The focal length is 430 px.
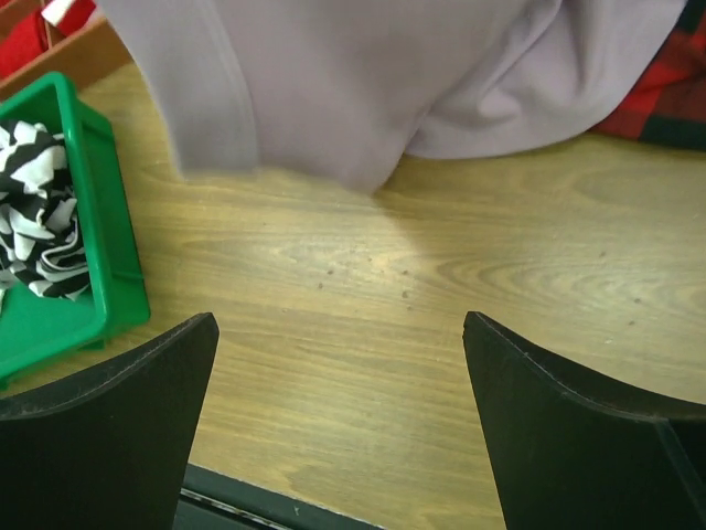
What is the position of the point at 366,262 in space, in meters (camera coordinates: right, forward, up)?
(0.008, 0.333, 0.004)

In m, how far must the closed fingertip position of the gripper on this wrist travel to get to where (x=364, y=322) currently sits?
0.179

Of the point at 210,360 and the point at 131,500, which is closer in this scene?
the point at 131,500

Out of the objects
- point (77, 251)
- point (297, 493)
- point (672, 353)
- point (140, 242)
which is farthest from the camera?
point (140, 242)

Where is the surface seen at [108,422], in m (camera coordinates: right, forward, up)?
(-0.049, 0.085, -0.031)

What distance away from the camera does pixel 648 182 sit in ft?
0.921

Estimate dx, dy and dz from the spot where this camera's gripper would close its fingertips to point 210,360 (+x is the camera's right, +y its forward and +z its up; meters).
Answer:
(-0.042, -0.007, -0.011)

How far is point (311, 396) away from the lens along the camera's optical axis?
33.1 cm

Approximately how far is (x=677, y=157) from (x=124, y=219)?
1.449 feet

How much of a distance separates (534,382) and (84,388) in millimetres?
92

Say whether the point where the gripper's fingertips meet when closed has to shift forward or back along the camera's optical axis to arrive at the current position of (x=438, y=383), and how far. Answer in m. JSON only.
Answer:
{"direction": "forward", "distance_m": 0.155}

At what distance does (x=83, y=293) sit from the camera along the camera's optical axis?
41.0 centimetres

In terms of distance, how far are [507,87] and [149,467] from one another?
0.962 ft

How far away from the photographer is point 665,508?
0.185 feet

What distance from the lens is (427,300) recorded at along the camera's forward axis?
0.314 metres

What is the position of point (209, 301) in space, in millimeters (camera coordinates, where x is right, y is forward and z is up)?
(-126, 371, -30)

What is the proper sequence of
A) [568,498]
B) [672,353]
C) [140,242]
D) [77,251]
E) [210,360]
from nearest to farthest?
[568,498] < [210,360] < [672,353] < [77,251] < [140,242]

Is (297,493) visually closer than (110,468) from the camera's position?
No

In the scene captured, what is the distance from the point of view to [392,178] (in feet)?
1.101

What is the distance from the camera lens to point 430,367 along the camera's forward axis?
307 millimetres

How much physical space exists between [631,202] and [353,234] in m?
0.193

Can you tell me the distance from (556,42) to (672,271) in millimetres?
162

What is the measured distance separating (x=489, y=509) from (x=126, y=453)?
264mm

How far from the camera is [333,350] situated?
33.1 cm

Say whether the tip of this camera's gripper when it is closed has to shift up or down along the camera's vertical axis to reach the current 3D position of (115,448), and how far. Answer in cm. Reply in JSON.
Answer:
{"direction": "down", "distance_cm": 1.7}

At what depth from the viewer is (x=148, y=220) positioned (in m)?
0.405
